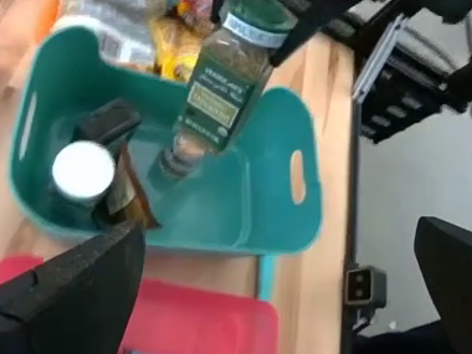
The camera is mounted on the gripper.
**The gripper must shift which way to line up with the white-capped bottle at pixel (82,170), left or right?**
left

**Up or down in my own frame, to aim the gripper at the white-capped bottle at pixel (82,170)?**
down

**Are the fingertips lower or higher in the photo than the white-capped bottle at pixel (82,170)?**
lower

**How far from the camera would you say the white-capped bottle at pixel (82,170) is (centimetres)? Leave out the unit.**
31.0

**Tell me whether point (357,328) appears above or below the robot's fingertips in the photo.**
below

